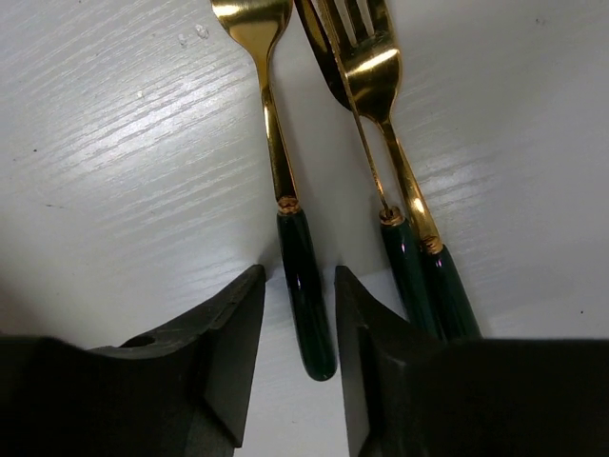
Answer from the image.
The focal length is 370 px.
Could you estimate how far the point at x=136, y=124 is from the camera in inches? Along the camera's viewing axis, the point at x=136, y=124 is 4.8 in out.
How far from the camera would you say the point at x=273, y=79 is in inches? Along the camera's viewing axis, the point at x=273, y=79 is 4.6 in out.
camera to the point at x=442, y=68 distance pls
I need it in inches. The camera sees the point at x=442, y=68 at a depth of 4.5 in.
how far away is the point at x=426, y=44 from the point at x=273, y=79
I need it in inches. Between the point at x=273, y=79 and the point at x=426, y=44, the distance is 1.9 in.
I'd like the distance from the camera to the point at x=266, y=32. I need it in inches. Measured from the camera, the point at x=266, y=32 is 4.2 in away.
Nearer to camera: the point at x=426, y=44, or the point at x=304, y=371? Comparing how far the point at x=426, y=44 and the point at x=304, y=371 are from the camera, the nearer is the point at x=426, y=44.
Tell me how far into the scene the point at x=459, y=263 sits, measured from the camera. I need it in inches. Measured from the camera, the point at x=459, y=263 is 5.7 in away.
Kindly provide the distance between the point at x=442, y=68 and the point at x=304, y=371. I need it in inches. The point at x=442, y=68 and the point at x=304, y=371 are 5.4 in apart.
